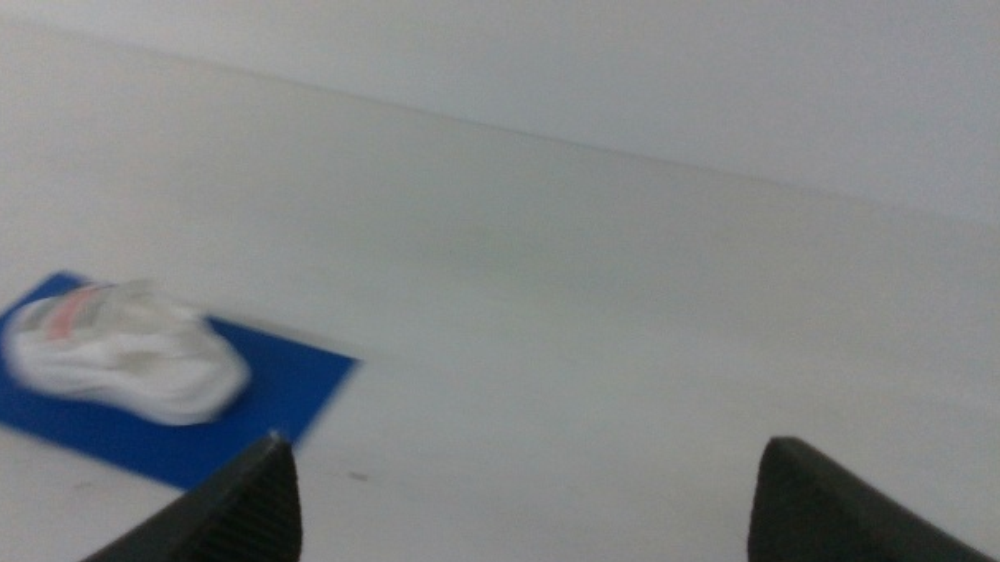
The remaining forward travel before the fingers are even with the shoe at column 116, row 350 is 212 mm.
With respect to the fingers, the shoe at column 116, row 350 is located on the left.
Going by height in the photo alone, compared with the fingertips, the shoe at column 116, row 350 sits higher.
